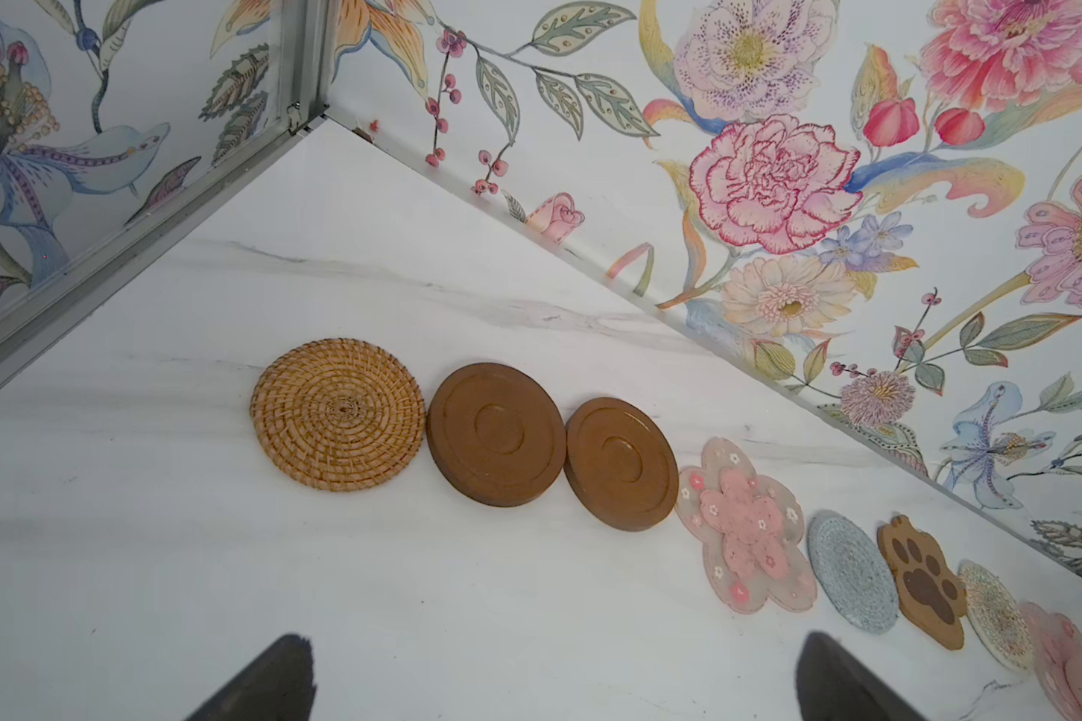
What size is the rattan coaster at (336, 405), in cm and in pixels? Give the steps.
Actual size ≈ 10.5 cm
Opposite edges: (316, 341), (362, 489)
Apparent size = √((362 − 316)² + (489 − 341)²) = 155 px
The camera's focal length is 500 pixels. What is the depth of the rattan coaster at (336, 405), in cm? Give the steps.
Distance from the camera = focal length × actual size ÷ apparent size = 500 × 10.5 ÷ 155 = 33.9 cm
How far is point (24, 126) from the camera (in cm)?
28.6
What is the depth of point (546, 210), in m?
0.555
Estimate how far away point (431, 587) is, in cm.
30.9
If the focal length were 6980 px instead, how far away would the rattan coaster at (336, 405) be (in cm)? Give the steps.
Distance from the camera = focal length × actual size ÷ apparent size = 6980 × 10.5 ÷ 155 = 472.8 cm
